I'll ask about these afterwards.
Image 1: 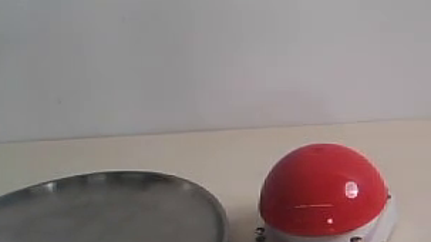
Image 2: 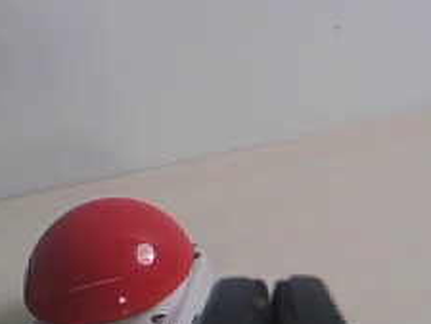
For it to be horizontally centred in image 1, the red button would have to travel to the left.
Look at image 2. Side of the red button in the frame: left.
